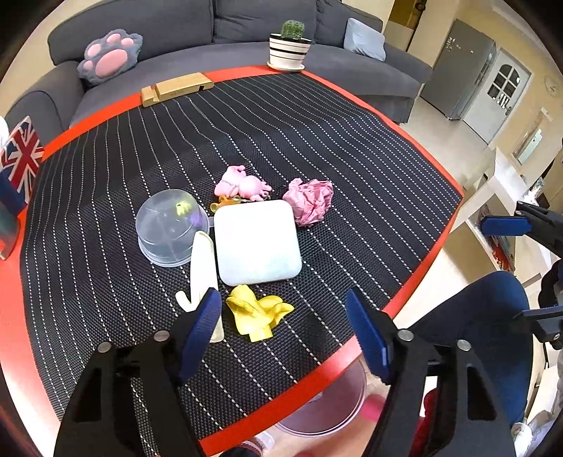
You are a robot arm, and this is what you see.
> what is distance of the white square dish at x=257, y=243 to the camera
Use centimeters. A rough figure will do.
14 centimeters
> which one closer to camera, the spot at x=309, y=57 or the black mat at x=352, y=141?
the black mat at x=352, y=141
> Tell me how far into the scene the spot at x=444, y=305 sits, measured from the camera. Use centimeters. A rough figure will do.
29 centimeters
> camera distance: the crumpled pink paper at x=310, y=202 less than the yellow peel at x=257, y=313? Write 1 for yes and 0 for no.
0
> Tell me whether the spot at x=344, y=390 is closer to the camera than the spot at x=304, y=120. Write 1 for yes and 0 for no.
0
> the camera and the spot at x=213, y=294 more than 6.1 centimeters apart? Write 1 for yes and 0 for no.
1
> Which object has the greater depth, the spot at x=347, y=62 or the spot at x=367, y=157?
the spot at x=347, y=62
